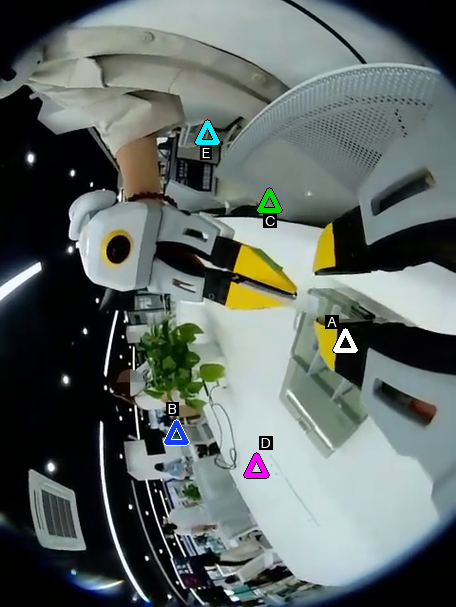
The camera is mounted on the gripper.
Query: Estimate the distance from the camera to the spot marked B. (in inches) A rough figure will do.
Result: Looks like 130 inches.
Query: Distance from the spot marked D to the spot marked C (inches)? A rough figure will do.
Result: That's roughly 31 inches.
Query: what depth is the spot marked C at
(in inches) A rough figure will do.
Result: It's about 12 inches away.
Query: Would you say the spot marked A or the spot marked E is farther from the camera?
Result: The spot marked E, it's more distant.
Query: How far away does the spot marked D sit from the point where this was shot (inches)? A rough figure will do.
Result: It's 20 inches away.
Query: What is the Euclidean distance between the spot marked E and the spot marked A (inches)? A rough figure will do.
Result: I'd say 99 inches.
